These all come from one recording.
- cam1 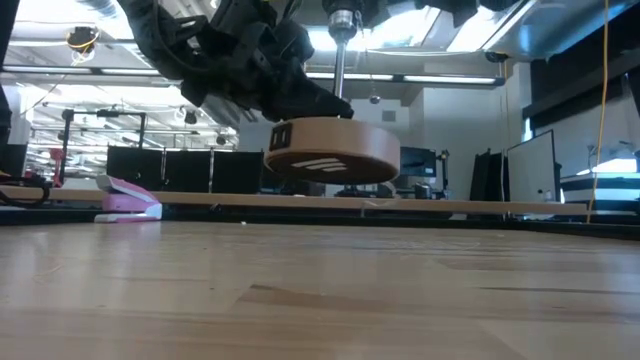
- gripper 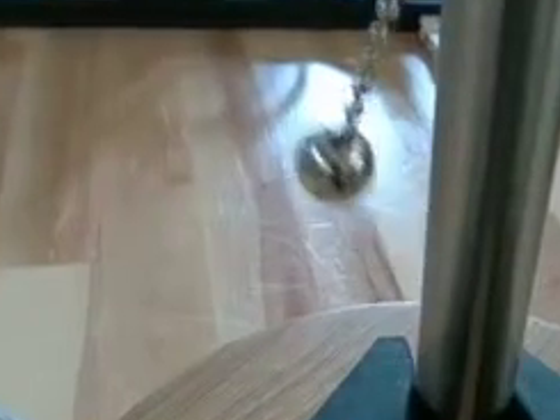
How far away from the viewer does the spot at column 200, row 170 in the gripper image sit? 377 millimeters
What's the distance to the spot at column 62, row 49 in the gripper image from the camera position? 466 millimeters
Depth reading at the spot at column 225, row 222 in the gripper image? 346 millimeters
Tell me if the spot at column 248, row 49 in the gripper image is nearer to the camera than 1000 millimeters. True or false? true
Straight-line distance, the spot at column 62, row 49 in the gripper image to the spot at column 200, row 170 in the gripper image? 148 millimeters
